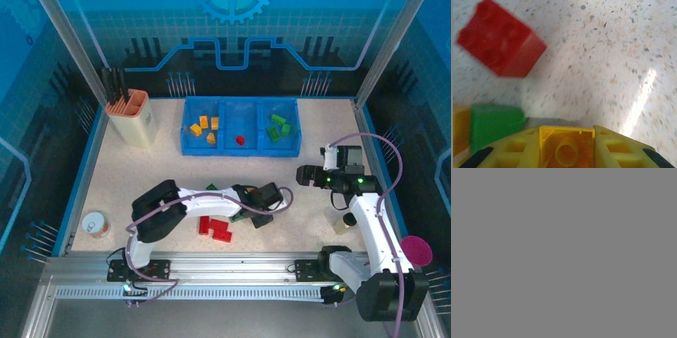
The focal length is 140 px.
the green brick near (493, 127) camera distance - 9cm
distance between the blurred square red brick near (500, 43) and the green brick near (493, 127) - 5cm
3D dist the yellow brick near (558, 134) to pixel (577, 109) - 3cm
